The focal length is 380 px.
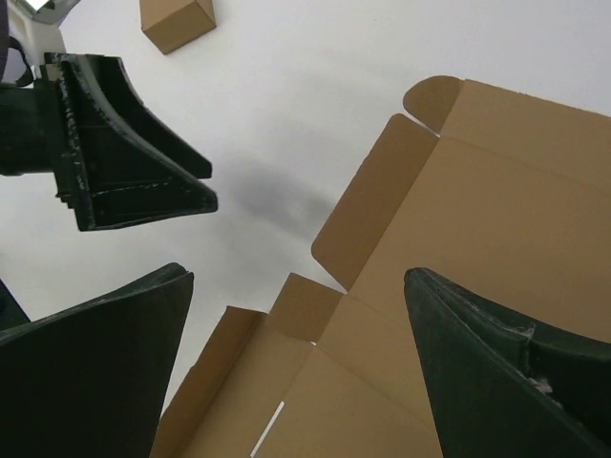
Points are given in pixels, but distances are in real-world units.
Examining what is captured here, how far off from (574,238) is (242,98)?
1.288 ft

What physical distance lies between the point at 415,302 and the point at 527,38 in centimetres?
36.7

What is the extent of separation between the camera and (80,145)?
0.21 m

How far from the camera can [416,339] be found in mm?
135

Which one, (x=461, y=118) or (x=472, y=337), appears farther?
(x=461, y=118)

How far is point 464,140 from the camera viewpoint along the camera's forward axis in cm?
36.4

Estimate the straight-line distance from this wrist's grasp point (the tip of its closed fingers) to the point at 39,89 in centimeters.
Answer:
19.3

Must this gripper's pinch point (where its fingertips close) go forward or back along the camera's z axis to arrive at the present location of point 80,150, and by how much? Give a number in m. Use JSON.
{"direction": "forward", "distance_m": 0.066}

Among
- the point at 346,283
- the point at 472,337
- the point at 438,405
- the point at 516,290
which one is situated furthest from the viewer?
the point at 346,283

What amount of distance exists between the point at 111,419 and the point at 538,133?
0.39 meters

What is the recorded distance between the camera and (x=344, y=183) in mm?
398

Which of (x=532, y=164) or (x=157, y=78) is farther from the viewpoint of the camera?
(x=157, y=78)

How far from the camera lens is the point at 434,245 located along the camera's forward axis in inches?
13.66

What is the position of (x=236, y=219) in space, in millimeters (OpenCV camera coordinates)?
(-77, -7, 434)

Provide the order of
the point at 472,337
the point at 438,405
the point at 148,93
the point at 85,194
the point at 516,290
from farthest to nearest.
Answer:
1. the point at 148,93
2. the point at 516,290
3. the point at 85,194
4. the point at 438,405
5. the point at 472,337

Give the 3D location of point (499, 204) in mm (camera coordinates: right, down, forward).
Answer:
(178, -19, 337)

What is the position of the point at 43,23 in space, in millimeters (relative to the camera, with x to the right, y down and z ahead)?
(-155, -121, 221)

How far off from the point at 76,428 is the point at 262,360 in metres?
0.31

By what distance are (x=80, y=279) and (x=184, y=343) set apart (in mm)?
197

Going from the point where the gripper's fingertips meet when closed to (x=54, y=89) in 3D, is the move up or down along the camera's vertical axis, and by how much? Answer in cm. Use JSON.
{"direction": "up", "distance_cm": 9.8}

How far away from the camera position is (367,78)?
16.71 inches

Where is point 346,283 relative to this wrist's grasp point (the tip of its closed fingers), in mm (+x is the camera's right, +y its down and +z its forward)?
(44, 37, 210)

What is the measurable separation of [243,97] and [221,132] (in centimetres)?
5.3

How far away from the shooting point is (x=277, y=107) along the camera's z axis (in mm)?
459

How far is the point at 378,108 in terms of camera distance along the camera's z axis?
408mm

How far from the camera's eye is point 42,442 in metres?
0.07
